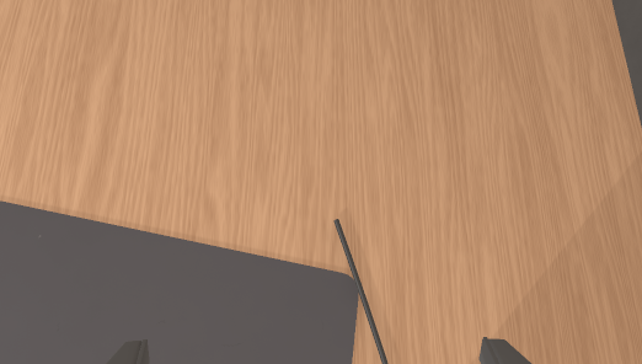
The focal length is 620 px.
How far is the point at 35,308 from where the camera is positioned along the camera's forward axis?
1.190 feet

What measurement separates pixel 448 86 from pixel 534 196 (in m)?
0.107

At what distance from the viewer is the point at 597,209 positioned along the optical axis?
499mm

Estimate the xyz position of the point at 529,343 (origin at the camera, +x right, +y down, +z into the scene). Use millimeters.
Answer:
(141, 110, 444)

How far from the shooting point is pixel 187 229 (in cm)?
40.6

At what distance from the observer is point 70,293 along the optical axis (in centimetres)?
37.1

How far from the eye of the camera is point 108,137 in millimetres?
412

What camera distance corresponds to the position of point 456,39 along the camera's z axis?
52.2 centimetres

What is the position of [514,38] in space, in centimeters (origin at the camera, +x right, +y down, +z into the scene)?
(16.5, -12.3, 53.9)

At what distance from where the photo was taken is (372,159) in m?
0.461

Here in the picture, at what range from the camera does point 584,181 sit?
505 mm

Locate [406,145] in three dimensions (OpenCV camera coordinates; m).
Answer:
(0.064, -0.028, 0.473)

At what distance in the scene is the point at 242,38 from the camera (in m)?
0.467
